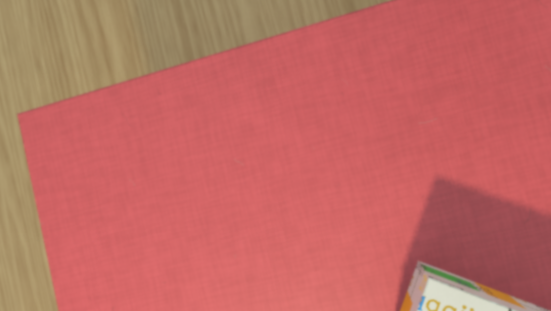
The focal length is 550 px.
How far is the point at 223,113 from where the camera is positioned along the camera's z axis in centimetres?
44.4

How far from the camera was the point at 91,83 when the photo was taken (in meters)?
1.122

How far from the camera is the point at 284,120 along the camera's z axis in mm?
435

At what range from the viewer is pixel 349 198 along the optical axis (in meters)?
0.424

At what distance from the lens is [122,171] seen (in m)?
0.455

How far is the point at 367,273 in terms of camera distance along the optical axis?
419 millimetres

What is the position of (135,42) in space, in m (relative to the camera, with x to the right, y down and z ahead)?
(-0.282, -0.229, 1.111)

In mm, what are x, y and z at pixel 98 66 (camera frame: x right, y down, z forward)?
(-360, -182, 1122)

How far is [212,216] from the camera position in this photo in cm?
44.1

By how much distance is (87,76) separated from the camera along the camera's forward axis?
1.125m

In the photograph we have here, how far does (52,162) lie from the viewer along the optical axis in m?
0.466

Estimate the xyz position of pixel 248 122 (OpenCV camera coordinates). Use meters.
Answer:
(-0.022, -0.026, 0.440)
